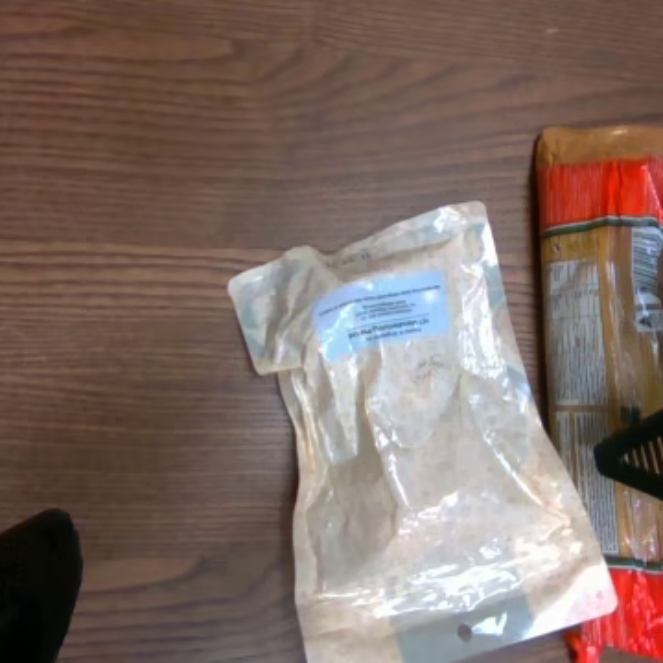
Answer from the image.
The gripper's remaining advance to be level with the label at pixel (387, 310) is 0.210 metres.
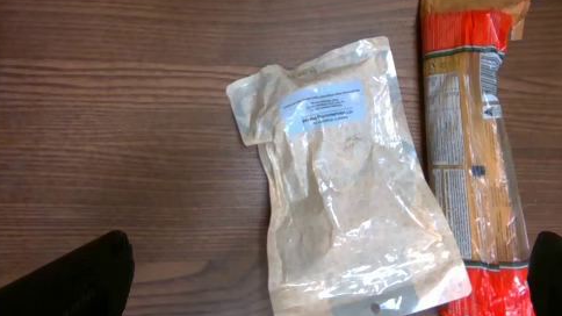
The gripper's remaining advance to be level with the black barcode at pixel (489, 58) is 0.230 metres.
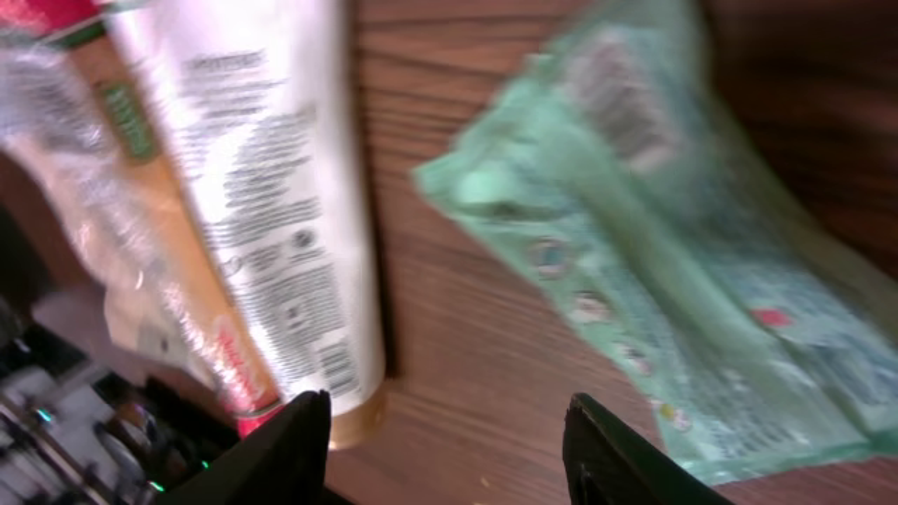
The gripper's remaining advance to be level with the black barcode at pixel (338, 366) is 0.082 metres.
